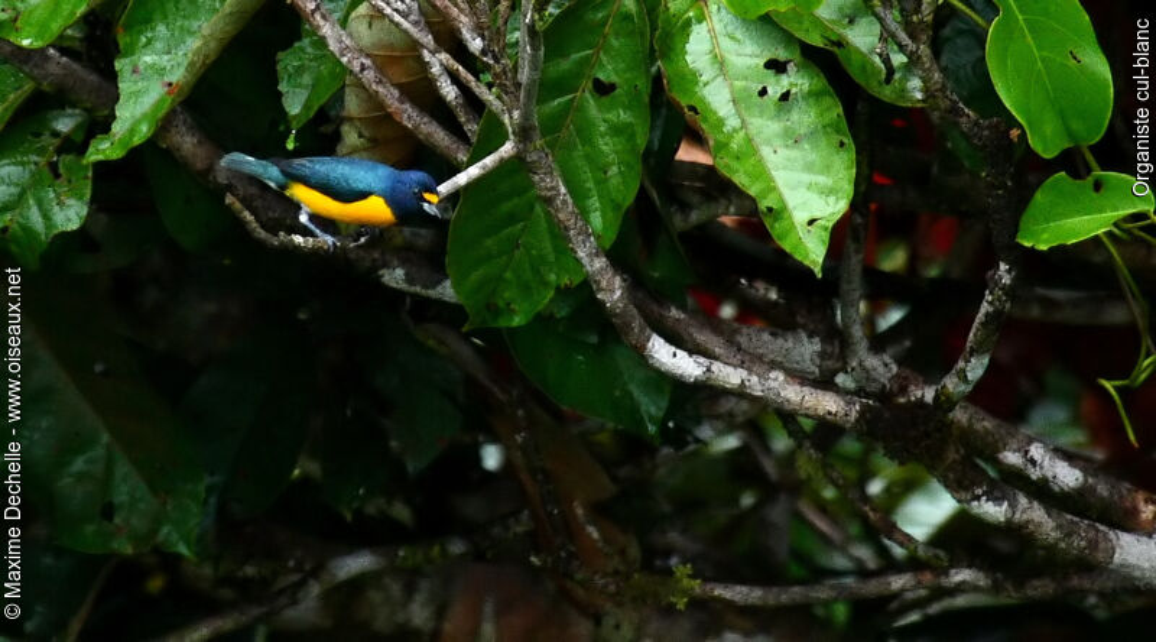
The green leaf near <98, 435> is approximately three inches in width.
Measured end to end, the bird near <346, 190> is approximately four inches.
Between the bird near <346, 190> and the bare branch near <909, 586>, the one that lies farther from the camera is the bare branch.
